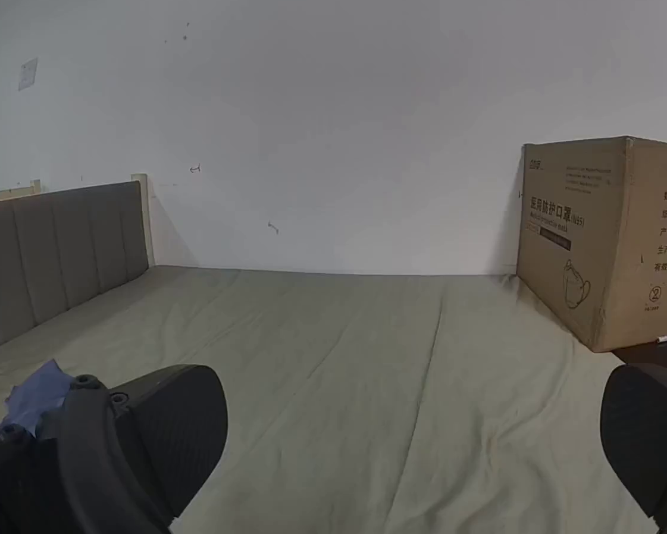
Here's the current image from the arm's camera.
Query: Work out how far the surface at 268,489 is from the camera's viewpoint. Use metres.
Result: 0.401 metres
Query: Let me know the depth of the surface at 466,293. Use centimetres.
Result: 100.9 centimetres
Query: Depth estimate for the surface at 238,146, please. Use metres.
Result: 1.197 metres
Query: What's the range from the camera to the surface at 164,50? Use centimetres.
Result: 113.0 centimetres
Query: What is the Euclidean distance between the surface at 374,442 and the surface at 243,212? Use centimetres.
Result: 99.7 centimetres
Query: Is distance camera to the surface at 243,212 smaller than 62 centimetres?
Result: nope
